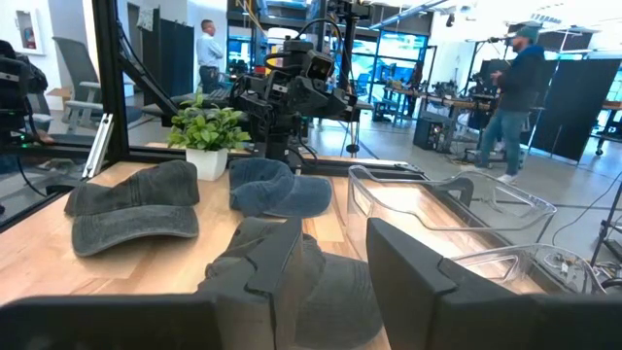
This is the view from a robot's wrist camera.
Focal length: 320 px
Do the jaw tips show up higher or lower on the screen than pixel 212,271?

higher

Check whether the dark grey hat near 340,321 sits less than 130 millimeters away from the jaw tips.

no

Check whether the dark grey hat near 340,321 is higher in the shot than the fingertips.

no

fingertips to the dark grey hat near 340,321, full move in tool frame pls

right 17 millimeters; down 161 millimeters; forward 119 millimeters

